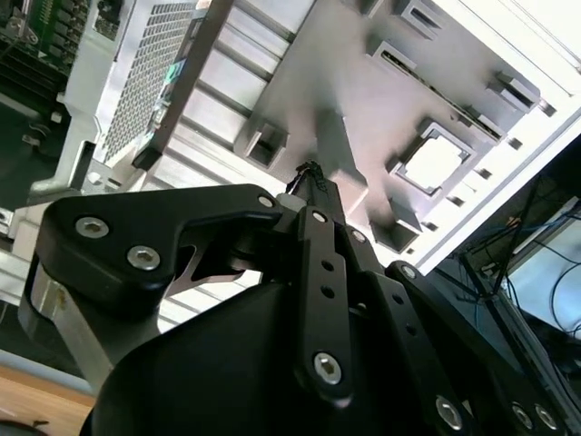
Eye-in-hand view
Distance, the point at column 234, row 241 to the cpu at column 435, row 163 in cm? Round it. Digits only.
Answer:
29
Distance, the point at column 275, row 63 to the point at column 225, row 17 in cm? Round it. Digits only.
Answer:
6
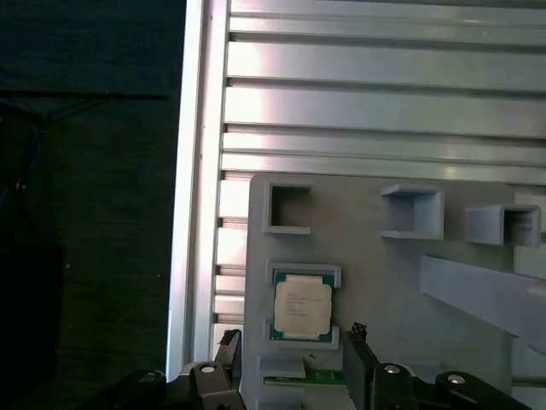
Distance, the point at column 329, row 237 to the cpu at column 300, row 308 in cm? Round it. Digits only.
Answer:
6
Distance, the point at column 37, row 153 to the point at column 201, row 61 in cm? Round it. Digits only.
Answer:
108
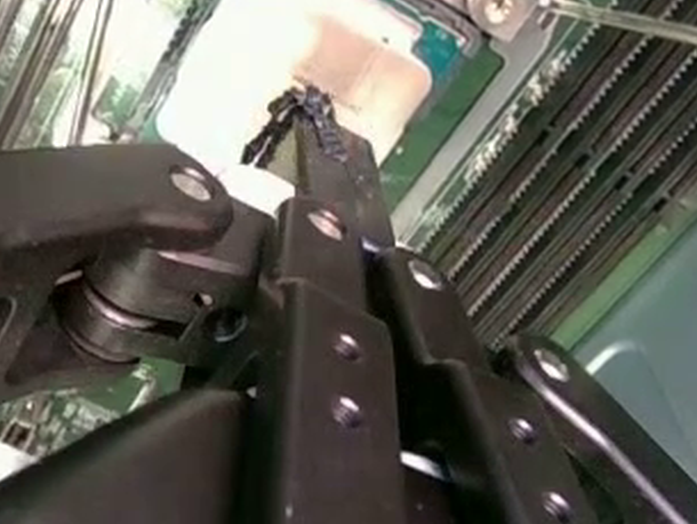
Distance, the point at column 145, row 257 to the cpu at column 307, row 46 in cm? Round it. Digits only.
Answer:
7
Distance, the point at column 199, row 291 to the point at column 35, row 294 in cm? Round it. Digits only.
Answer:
2
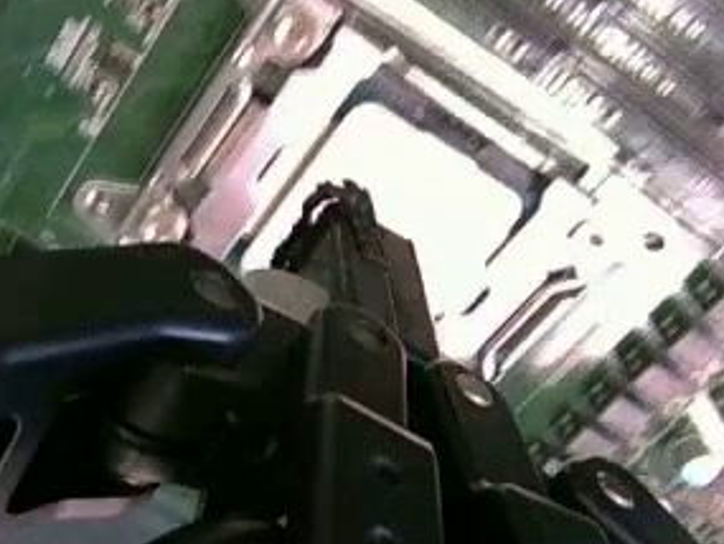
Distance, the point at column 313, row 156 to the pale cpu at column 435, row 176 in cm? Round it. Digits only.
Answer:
2
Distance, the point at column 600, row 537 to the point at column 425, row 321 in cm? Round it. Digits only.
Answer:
5
